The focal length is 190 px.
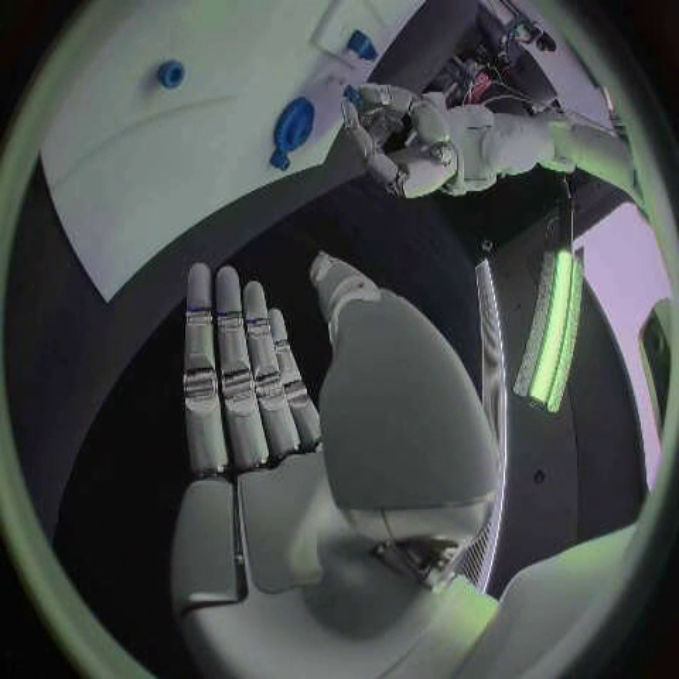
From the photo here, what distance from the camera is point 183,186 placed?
0.11 metres

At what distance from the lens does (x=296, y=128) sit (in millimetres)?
167

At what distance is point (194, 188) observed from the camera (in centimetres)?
12.7

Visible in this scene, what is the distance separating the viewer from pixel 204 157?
114 millimetres

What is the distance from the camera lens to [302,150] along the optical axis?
0.24 metres

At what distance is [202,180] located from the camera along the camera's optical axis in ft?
0.43

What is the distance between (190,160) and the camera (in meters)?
0.10

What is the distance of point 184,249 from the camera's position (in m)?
0.17

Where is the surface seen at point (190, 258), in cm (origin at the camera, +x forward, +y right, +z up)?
(18.6, -17.9, 8.0)

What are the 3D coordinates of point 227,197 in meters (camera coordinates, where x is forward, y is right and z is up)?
(0.176, -0.126, 0.133)

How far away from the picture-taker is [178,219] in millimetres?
133

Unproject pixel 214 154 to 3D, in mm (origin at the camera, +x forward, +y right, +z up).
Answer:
(121, -110, 135)
